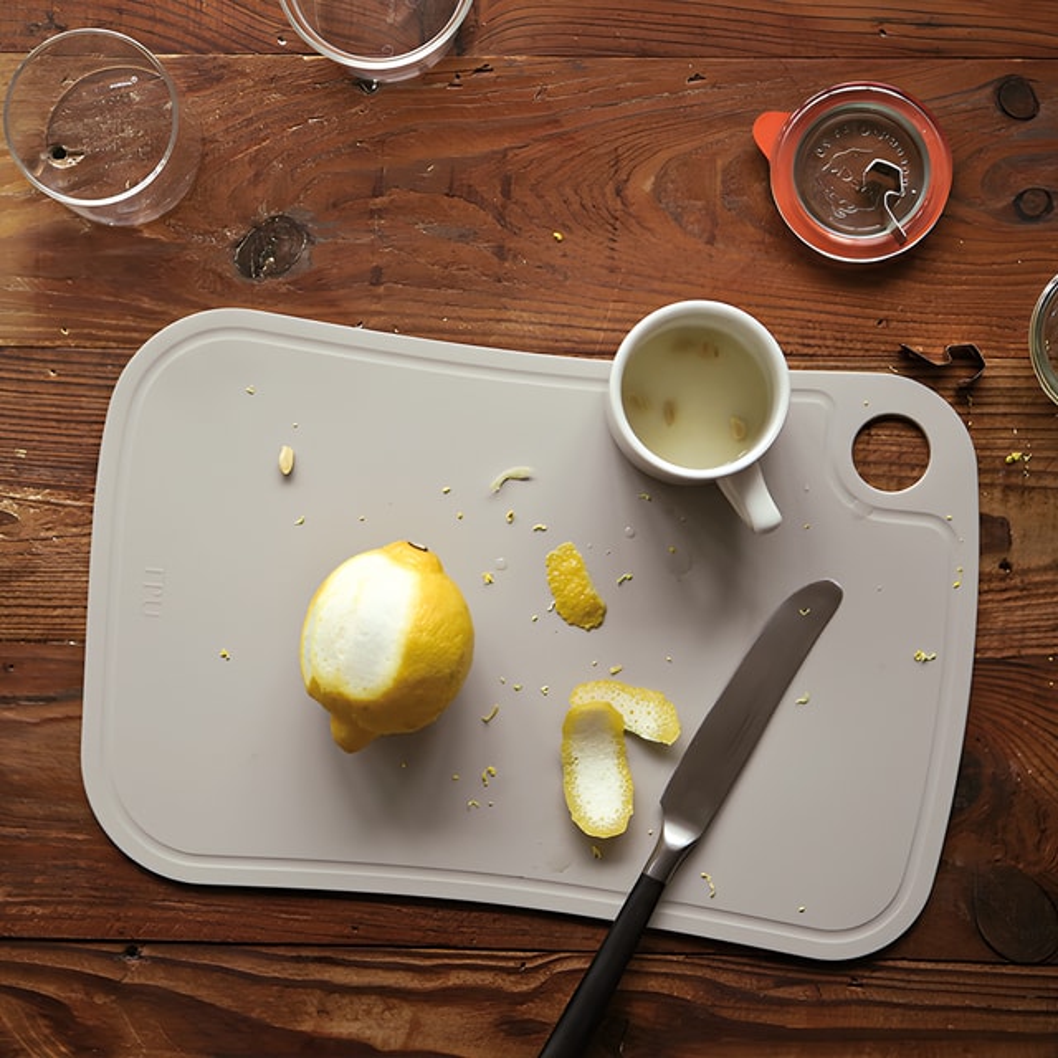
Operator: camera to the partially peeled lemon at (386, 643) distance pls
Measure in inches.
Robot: That's 22.7in.
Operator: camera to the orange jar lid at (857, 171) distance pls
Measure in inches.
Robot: That's 25.7in.
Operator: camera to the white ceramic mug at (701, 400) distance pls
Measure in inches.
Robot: That's 24.2in.
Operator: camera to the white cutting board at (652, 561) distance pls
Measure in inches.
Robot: That's 25.1in.
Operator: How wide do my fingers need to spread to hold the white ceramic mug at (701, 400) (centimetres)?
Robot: 7.2cm, roughly.
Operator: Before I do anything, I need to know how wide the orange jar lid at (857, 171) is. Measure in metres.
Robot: About 0.074m, judging by the image.
